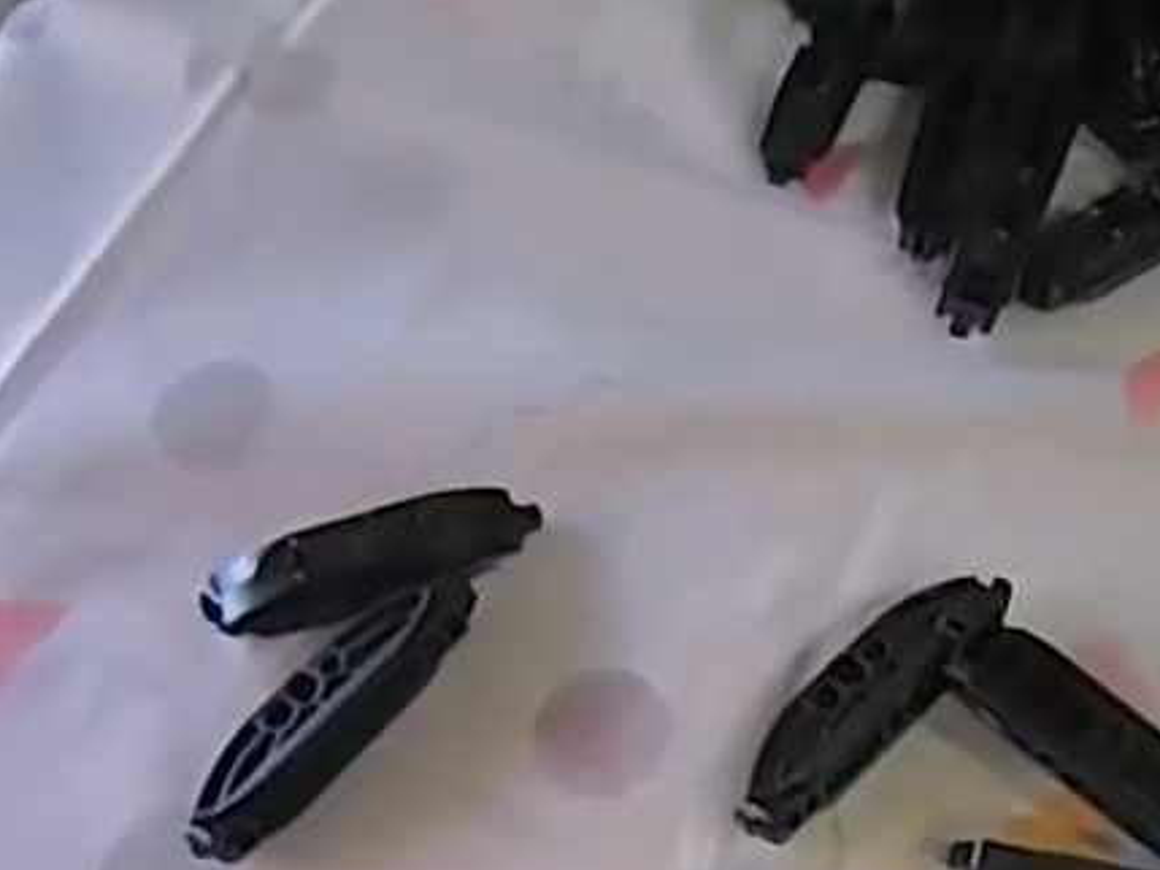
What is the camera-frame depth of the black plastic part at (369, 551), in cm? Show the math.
Edges: (205, 618), (538, 508)
Actual size across the line of sight ≈ 8.7 cm
Apparent size = √((538 − 205)² + (618 − 508)²) = 351 px
Focal length ≈ 1660 px
Distance from the camera = focal length × actual size ÷ apparent size = 1660 × 8.7 ÷ 351 = 41.1 cm
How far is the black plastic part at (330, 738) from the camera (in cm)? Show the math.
Edges: (464, 577), (191, 854)
Actual size across the line of sight ≈ 9.2 cm
Apparent size = √((464 − 191)² + (854 − 577)²) = 389 px
Distance from the camera = focal length × actual size ÷ apparent size = 1660 × 9.2 ÷ 389 = 39.3 cm
